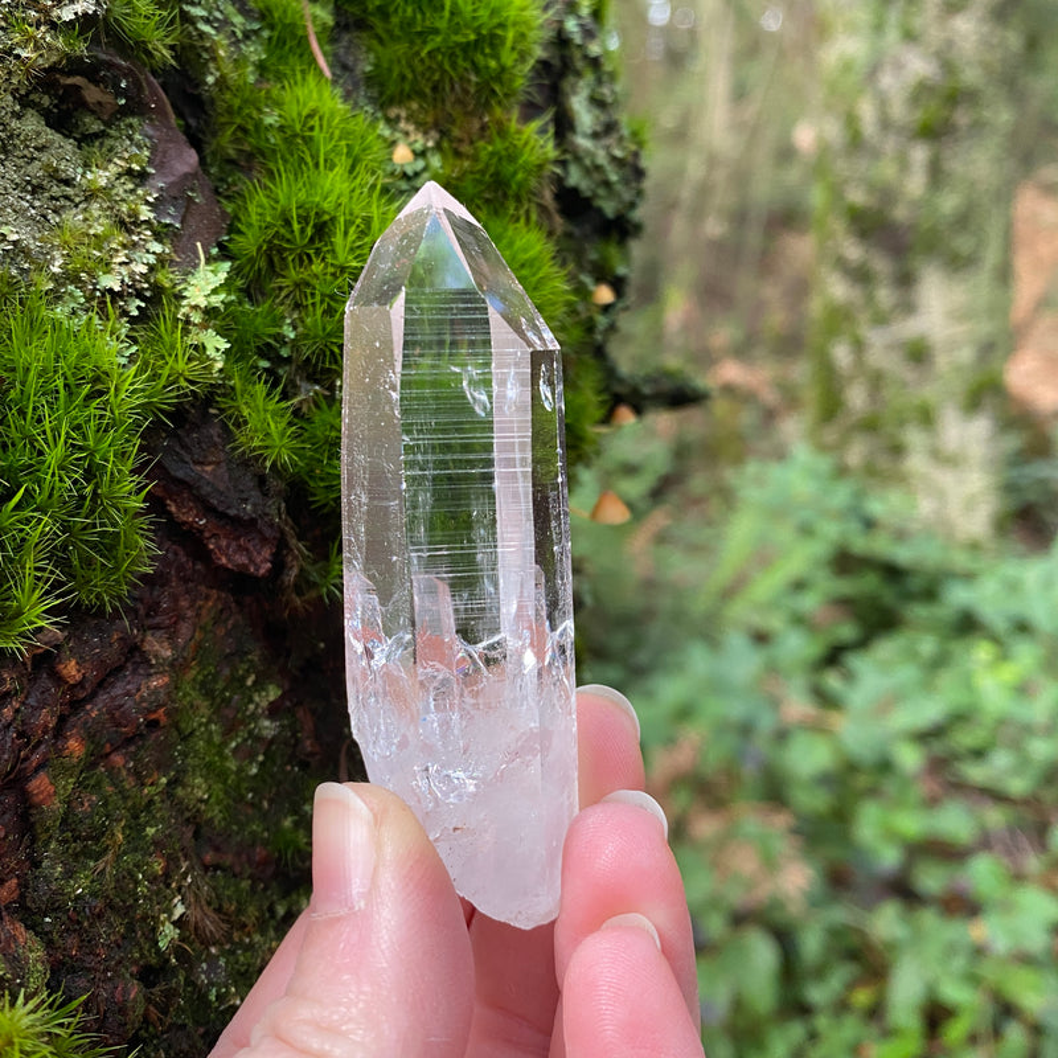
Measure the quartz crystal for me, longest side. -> 0.085 metres
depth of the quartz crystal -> 0.124 metres
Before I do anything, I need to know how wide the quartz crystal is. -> 0.025 metres
